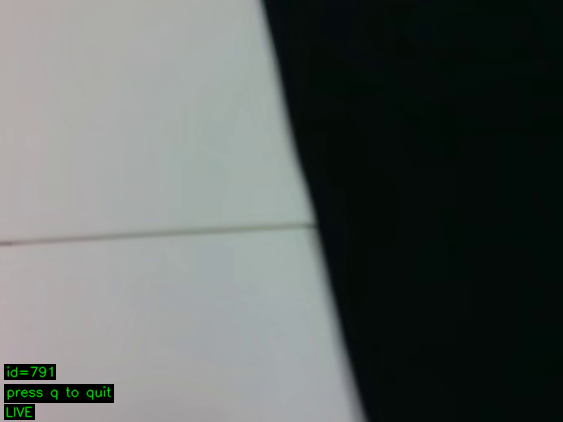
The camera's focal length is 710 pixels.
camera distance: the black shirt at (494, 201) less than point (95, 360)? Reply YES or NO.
NO
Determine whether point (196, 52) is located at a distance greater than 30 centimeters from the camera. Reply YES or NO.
YES
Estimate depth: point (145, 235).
36.5 centimeters
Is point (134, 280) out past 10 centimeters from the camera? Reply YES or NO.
YES
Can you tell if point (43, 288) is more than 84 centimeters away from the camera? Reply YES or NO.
NO
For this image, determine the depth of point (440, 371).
32.7 centimeters
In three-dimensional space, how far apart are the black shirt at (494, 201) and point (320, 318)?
12.4 centimeters
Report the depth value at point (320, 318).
34.2 centimeters
